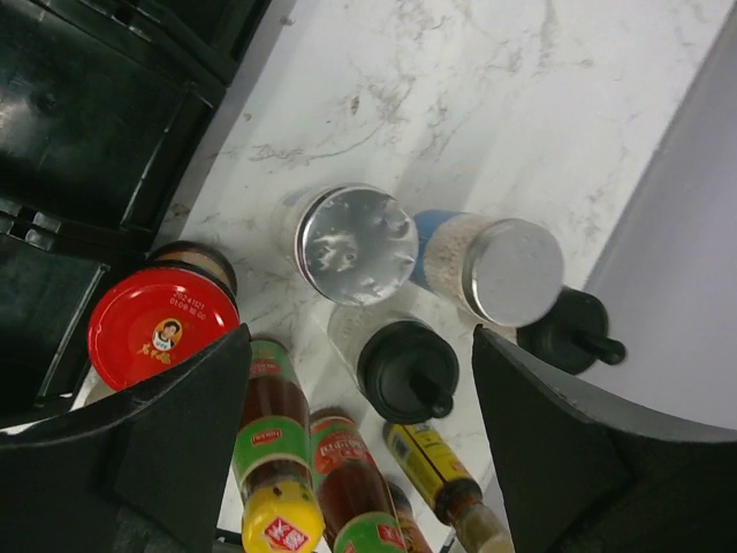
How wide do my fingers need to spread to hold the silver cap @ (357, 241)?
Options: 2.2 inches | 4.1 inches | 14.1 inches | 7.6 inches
2.2 inches
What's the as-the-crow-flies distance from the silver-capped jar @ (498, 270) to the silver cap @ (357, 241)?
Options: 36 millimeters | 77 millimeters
77 millimeters
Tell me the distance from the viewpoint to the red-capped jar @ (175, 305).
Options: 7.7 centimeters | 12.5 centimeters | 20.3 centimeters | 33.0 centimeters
20.3 centimeters
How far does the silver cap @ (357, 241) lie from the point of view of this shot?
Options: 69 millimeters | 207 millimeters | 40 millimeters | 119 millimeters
207 millimeters
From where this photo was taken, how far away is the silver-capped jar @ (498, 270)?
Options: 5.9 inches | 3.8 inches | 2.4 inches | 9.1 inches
9.1 inches
